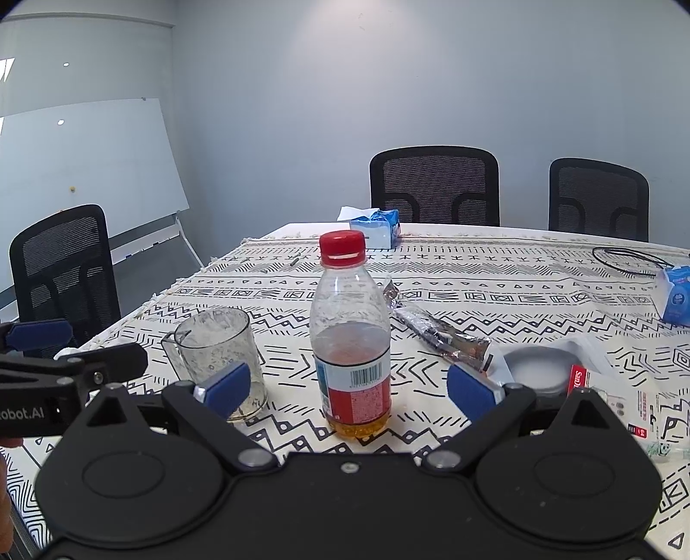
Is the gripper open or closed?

The gripper is open.

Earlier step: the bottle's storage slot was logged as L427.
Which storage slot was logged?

The logged storage slot was L427.

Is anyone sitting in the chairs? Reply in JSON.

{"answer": "no"}

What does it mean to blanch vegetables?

Boil briefly, then chill in ice water.

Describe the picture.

An open gripper faces a red-capped plastic bottle on a table with a black-and-white patterned cloth, with a clear mug, a foil wrapper and packages nearby and office chairs and a whiteboard behind.

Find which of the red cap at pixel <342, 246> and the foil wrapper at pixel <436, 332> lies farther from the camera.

the foil wrapper

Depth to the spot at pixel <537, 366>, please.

302 mm

